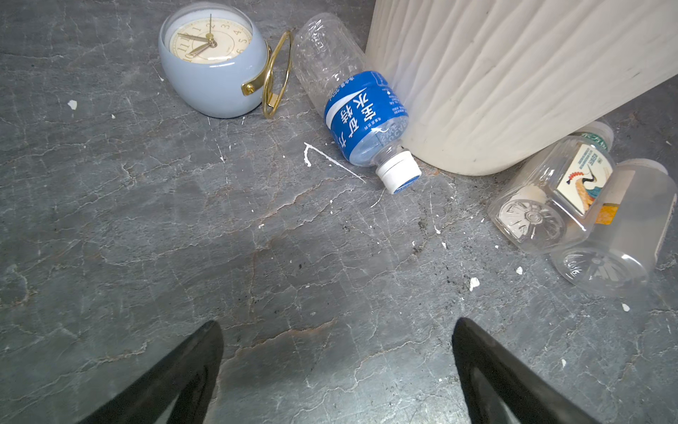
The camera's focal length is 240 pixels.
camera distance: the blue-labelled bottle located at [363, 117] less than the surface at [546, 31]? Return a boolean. false
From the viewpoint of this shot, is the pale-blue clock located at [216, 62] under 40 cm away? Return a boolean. true
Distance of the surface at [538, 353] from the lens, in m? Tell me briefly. In camera coordinates, the surface at [538, 353] has a depth of 0.198 m.
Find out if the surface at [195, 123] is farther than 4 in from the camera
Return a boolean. true
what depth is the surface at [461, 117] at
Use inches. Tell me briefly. The surface at [461, 117] is at a depth of 7.3 in.
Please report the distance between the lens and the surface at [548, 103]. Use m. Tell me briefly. The estimated depth of the surface at [548, 103] from the camera is 0.155 m.
